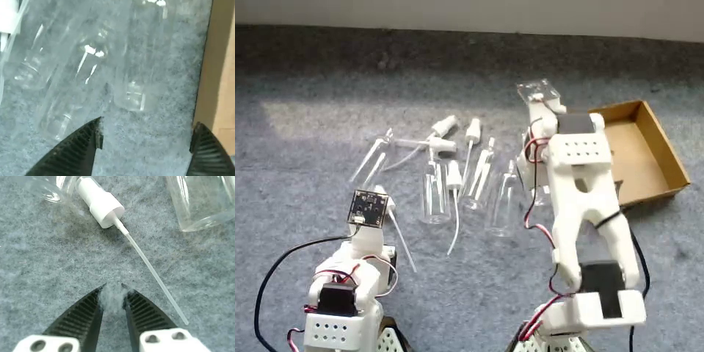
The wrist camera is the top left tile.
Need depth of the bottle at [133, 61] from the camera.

Approx. 18.3 centimetres

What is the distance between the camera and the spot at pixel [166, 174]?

Approx. 22.6 centimetres

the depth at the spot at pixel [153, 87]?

Approx. 19.1 centimetres

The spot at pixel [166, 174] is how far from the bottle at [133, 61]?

Approx. 14.0 centimetres

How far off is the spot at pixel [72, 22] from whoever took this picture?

Approx. 17.3 centimetres

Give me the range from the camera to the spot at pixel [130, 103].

Approx. 19.7 centimetres

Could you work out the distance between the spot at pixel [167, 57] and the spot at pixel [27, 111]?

Approx. 15.2 centimetres

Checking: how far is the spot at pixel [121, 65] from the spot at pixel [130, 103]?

Approx. 4.2 centimetres

